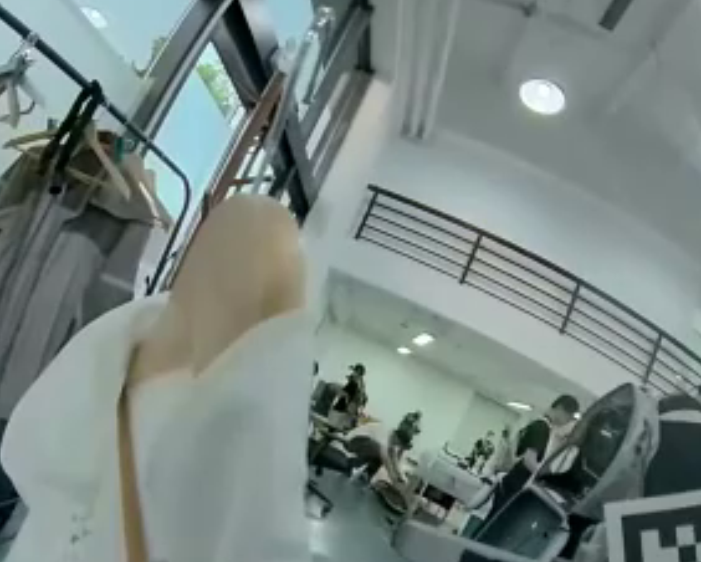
Determine whether point (13, 376) or point (505, 180) is closer to the camera. Reply in plain English.
It's point (13, 376).
Determine whether point (316, 456) or point (500, 249) is closer to the camera. Reply in plain English.
It's point (316, 456).
Determine whether point (3, 274) or point (361, 80) is closer to the camera. Reply in plain English.
It's point (3, 274).
Need depth of point (384, 530) from the camera. Reply in plain English.
About 3.03 m from the camera.
